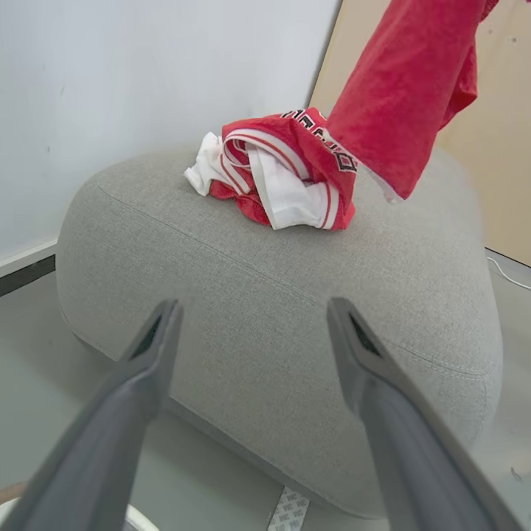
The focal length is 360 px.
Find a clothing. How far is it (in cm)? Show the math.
Position in the image: (276, 167)
Opposite edges: (191, 167), (356, 169)
Size in pixels = sqrt((356 - 191)**2 + (169 - 167)**2) = 165 px
True size ~ 19.0 cm
Distance = focal length * true size / size in pixels = 360 * 19.0 / 165 = 41.5 cm
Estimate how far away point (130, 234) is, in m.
0.406
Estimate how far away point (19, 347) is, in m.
0.592
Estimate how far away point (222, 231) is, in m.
0.395
